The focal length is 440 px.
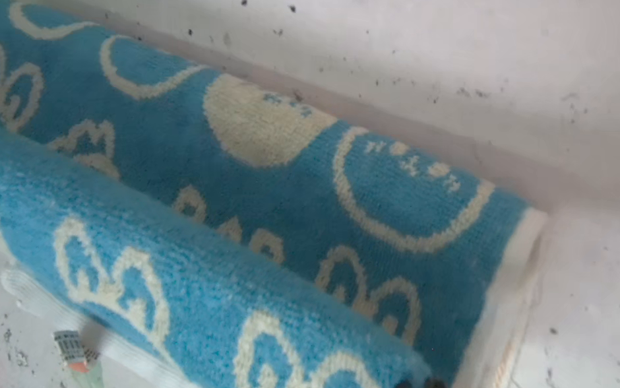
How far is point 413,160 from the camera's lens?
0.13 m

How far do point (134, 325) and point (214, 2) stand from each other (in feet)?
0.37

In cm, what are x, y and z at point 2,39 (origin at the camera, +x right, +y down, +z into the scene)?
(-12.1, -6.1, 21.4)

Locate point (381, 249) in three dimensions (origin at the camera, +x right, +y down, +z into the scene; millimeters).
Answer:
(21, 15, 128)

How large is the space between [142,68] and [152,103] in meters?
0.02

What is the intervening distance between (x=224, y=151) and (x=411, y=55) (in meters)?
0.07

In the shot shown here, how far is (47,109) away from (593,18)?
0.653 ft

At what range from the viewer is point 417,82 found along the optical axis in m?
0.14

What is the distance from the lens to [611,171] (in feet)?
0.37

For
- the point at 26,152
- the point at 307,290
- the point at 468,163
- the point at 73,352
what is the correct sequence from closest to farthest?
the point at 307,290 → the point at 468,163 → the point at 26,152 → the point at 73,352

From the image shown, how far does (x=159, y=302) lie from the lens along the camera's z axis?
0.428 feet

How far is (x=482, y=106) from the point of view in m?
0.13

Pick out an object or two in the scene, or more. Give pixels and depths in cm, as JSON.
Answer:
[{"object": "towel", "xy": [210, 255], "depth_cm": 12.2}]

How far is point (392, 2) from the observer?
141 mm

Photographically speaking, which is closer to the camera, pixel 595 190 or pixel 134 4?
pixel 595 190

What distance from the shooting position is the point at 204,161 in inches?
6.47

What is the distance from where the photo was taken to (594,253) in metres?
0.12

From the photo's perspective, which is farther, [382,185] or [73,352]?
[73,352]
